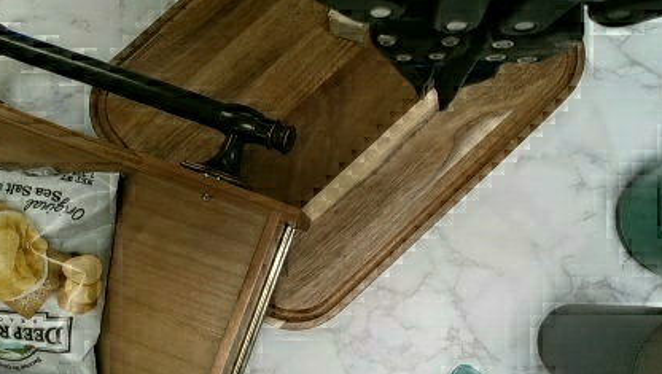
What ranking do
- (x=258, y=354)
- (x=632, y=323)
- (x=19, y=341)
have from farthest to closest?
1. (x=258, y=354)
2. (x=19, y=341)
3. (x=632, y=323)

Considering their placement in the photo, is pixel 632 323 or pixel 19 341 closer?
pixel 632 323

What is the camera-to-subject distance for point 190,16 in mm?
469

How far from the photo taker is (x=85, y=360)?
0.390m

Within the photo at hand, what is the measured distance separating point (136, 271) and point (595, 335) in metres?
0.361

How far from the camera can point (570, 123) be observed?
45.0cm

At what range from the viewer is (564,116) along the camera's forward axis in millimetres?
451

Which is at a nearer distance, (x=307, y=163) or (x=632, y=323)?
(x=632, y=323)

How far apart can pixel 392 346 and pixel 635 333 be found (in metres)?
0.191

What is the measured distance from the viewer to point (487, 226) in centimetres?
44.1

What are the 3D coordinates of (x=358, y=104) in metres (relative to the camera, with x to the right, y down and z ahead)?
(0.026, -0.076, 0.451)

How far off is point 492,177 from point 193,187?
26.4 cm

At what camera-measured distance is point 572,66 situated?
0.452 metres

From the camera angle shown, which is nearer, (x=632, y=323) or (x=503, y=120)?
(x=632, y=323)

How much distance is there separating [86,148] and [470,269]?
0.333m

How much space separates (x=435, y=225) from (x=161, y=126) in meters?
0.266

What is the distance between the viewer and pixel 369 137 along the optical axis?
1.467 ft

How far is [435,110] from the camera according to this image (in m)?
0.448

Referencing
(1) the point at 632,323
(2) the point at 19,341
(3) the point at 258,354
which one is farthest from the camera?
(3) the point at 258,354

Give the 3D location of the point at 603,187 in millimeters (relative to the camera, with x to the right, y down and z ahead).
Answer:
(247, 0, 441)

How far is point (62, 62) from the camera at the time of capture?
38.9cm

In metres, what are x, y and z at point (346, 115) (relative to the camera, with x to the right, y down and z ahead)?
(0.014, -0.066, 0.451)

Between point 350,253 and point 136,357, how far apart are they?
19.7 cm
